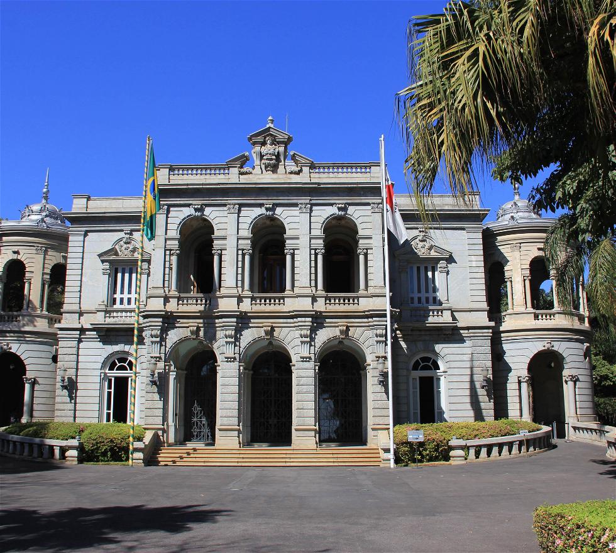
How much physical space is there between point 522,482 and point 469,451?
6.23 m

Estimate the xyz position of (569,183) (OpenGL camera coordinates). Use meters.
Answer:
(5.60, 1.98, -13.40)

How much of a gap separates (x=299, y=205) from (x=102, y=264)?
11.2m

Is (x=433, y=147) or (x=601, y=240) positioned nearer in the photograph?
(x=433, y=147)

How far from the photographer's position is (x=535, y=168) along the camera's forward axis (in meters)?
12.2

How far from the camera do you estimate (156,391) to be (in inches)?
1087

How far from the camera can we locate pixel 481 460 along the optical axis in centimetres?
2427

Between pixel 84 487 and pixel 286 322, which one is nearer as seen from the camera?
pixel 84 487

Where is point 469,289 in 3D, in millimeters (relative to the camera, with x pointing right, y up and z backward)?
(8094, -644, -31312)

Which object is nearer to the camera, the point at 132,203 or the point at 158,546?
the point at 158,546

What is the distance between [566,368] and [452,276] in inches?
293

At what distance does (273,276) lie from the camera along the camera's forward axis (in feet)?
105

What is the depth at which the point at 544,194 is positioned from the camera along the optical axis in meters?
14.2

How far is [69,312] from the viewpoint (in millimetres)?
32031

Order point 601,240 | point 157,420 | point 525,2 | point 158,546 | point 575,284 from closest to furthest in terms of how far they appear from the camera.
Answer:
point 525,2, point 158,546, point 601,240, point 157,420, point 575,284

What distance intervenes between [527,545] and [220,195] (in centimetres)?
2205

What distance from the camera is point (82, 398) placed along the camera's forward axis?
31.1 meters

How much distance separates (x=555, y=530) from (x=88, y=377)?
2717 cm

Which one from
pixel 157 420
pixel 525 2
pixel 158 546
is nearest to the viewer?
pixel 525 2

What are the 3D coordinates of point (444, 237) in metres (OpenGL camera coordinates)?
(6.97, 2.00, -31.91)

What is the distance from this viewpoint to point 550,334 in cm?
3156

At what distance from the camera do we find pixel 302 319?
1091 inches

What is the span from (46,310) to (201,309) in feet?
35.4
